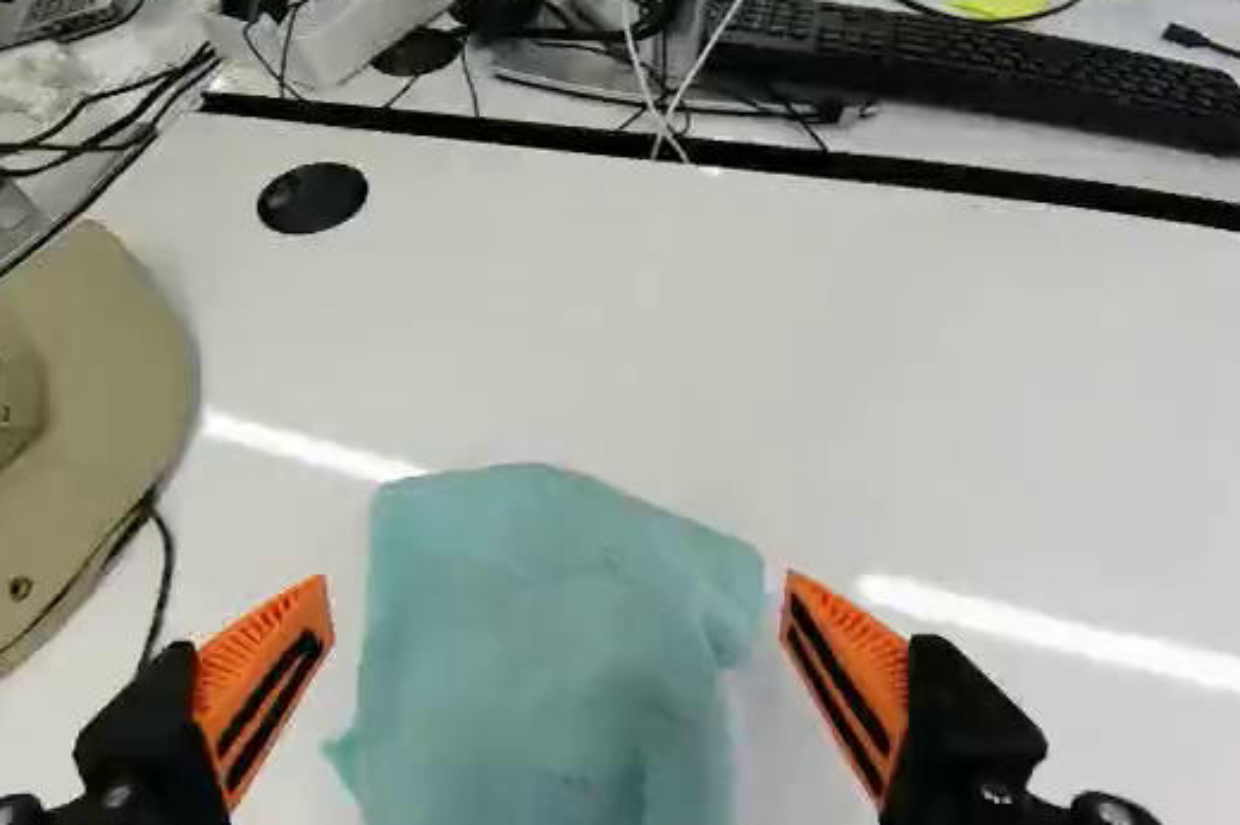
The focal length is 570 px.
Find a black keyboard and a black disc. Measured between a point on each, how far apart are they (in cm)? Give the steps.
Black keyboard: at (1017, 72), depth ≈ 42.8 cm
Black disc: at (313, 196), depth ≈ 43.8 cm
Offset in the image plane ≈ 55.0 cm
Depth offset = 43.8 − 42.8 = 1.0 cm
Distance = √(offset in the image plane² + depth offset²) = √(55.0² + 1.0²) = 55.0 cm
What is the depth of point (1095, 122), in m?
0.426
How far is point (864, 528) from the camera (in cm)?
28.6
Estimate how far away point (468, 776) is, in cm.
20.3
